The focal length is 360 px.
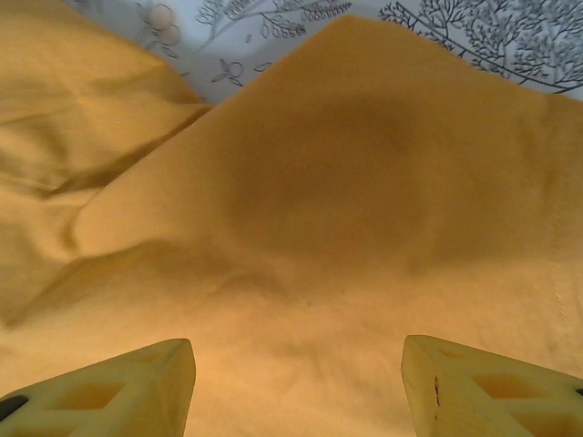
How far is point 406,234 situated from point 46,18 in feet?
0.508

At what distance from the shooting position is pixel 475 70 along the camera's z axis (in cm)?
12.1

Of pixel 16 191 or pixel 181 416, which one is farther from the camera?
pixel 16 191

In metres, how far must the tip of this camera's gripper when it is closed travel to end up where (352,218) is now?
0.051

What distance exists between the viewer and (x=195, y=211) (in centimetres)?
12.7

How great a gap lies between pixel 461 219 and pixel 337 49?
0.238 feet

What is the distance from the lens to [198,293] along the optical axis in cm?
12.9

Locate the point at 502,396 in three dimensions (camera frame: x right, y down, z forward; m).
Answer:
(0.043, 0.037, 0.073)

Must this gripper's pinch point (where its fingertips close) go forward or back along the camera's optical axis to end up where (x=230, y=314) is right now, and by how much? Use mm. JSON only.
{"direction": "forward", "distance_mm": 35}

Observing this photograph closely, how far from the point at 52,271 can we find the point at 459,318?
0.155 metres

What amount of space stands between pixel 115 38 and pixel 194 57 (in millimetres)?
29

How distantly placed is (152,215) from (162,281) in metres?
0.025

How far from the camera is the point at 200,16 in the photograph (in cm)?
13.6

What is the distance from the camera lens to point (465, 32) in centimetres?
12.3

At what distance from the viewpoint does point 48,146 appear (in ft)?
0.451

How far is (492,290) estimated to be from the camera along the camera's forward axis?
0.124m

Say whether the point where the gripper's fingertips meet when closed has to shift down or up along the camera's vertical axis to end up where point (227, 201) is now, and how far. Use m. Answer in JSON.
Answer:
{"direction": "up", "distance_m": 0.041}

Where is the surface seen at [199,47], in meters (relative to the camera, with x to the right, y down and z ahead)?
(-0.037, -0.066, 0.138)

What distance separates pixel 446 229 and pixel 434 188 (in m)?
0.015

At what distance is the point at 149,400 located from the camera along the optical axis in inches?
2.67

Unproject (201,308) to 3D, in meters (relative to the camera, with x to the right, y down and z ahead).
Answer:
(-0.034, 0.033, 0.129)

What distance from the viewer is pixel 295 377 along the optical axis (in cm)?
13.0

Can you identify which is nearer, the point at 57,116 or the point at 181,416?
the point at 181,416

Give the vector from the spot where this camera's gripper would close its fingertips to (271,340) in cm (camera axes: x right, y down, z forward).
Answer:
(-1.0, 0.9, 3.5)

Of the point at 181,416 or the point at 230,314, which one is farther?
the point at 230,314
